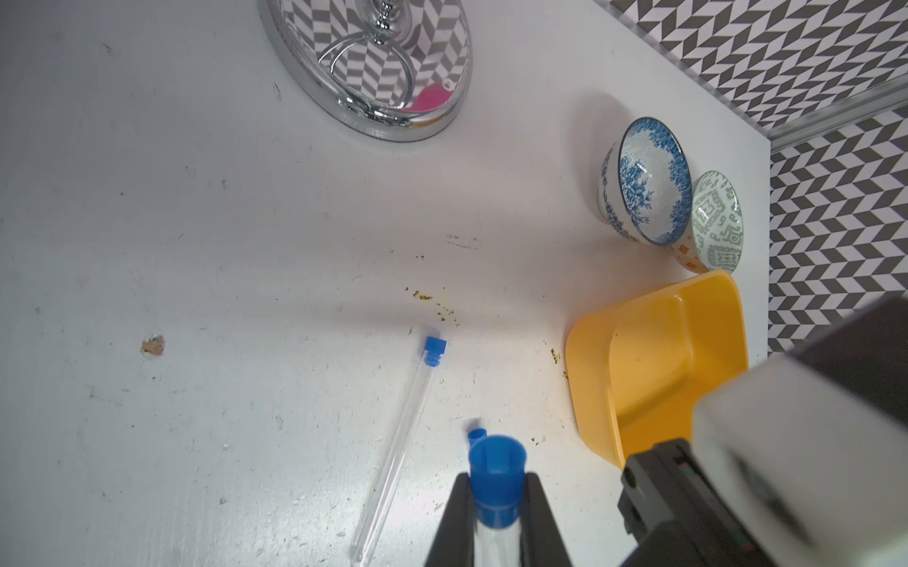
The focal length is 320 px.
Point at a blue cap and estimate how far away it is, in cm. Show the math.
Pixel: (499, 453)
Edges: (470, 481), (523, 481)
Apparent span = 523 - 470 = 53 px
True span ≈ 1.4 cm
Distance from the camera = focal length × true span / apparent span = 320 × 1.4 / 53 = 8.5 cm
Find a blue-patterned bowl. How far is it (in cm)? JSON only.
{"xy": [644, 180], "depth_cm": 38.1}
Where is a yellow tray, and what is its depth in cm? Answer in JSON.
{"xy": [650, 351], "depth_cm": 40.6}
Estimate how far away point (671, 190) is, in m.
0.372
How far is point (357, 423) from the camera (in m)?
0.235
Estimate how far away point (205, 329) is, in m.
0.194
